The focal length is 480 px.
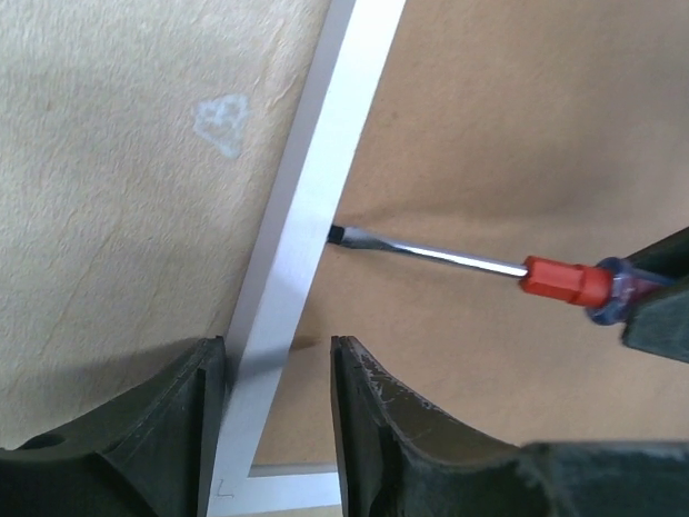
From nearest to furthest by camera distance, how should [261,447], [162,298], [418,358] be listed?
1. [162,298]
2. [261,447]
3. [418,358]

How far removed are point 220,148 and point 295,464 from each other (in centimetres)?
11.6

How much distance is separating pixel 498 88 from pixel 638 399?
0.828ft

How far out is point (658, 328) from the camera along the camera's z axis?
0.13 meters

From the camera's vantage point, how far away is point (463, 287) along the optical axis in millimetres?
193

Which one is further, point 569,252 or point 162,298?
point 569,252

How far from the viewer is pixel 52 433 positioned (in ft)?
0.23

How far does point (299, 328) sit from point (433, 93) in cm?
8.8

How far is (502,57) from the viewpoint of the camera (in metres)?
0.17

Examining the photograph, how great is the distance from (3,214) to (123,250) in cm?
2.9

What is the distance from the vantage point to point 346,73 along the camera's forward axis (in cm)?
13.6

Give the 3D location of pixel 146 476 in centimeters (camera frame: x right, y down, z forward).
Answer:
(-3.0, 3.3, 6.9)

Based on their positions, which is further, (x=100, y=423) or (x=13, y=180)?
(x=13, y=180)

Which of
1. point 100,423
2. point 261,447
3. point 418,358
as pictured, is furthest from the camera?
point 418,358

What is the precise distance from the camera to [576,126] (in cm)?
20.1

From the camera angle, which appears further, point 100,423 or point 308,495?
point 308,495

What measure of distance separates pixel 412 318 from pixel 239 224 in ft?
0.26

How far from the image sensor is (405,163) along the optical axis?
0.16 m

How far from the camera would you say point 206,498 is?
0.11 metres

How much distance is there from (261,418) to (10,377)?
0.245 feet

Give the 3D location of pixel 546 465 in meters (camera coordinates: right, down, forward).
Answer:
(0.014, 0.014, 0.034)

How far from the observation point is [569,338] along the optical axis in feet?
0.82

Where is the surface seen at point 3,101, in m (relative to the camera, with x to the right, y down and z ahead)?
(-0.077, -0.036, 0.102)
